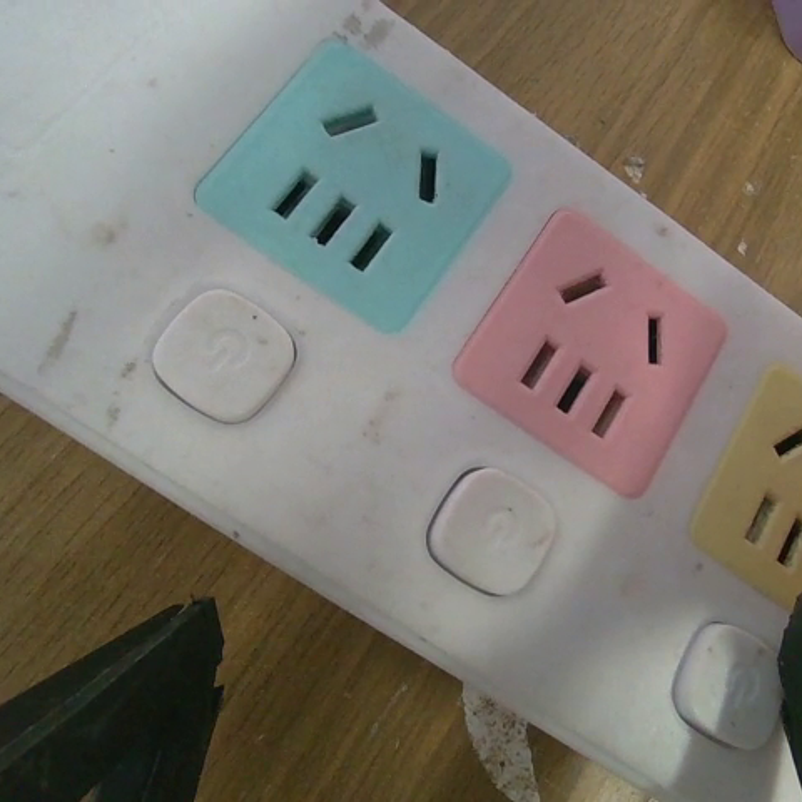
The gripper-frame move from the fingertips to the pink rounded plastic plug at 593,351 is 0.6 in right, 1.5 in up and 0.7 in forward.
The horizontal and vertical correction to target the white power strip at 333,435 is 0.8 in left and 1.3 in up.
